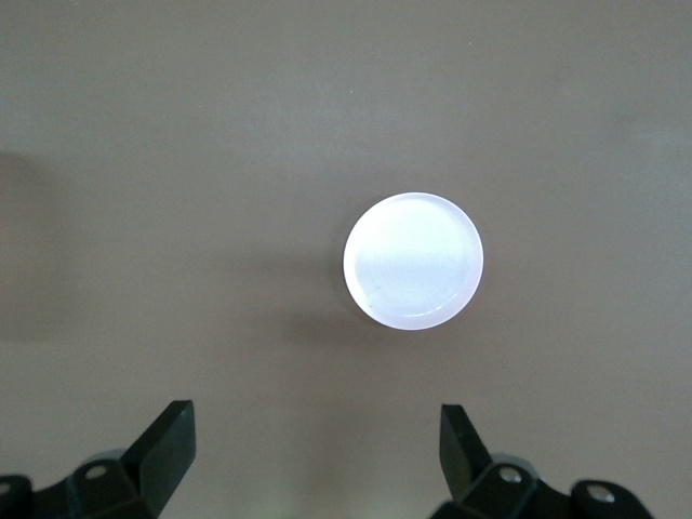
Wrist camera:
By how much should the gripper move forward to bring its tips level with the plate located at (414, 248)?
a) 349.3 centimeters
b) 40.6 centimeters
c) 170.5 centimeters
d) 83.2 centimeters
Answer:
b) 40.6 centimeters
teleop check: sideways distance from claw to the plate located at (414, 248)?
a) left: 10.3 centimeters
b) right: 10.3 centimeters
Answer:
b) right: 10.3 centimeters
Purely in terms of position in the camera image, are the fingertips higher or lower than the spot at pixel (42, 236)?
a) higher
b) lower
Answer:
b) lower
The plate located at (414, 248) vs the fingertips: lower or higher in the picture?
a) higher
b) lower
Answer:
a) higher
